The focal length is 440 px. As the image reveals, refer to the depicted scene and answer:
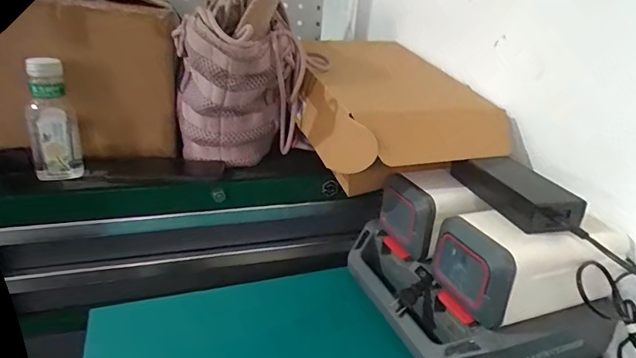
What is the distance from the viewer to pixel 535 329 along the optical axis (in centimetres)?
47.6

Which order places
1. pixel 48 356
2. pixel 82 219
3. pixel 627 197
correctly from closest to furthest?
pixel 627 197, pixel 82 219, pixel 48 356

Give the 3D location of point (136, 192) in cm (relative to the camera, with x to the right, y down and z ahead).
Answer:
(-25.2, 1.9, 60.6)

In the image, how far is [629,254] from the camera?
501 millimetres

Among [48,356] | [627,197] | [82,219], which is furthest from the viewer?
[48,356]

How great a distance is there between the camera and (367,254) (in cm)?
66.7

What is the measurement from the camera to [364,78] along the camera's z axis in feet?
2.388

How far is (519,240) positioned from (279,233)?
0.379 metres

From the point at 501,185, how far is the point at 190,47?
1.443ft

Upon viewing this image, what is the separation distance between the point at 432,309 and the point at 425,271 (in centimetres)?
4.8

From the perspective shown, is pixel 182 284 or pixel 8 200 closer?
pixel 8 200

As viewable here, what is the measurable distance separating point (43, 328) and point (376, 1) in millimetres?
1055

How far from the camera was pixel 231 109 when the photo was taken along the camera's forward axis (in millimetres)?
613

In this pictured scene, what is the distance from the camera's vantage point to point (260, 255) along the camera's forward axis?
0.731m

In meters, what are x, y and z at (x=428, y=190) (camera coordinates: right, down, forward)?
(0.142, 0.014, 0.561)

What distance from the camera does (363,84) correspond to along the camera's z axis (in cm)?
72.1

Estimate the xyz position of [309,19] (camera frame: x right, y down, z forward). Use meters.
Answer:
(-0.019, -0.371, 1.016)

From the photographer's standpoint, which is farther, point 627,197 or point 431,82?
point 431,82

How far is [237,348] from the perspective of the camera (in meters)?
0.523

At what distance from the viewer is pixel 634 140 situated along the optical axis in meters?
0.515

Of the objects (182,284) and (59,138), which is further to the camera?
(182,284)

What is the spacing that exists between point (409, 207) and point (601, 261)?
8.85 inches

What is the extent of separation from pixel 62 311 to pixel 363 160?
19.19 inches
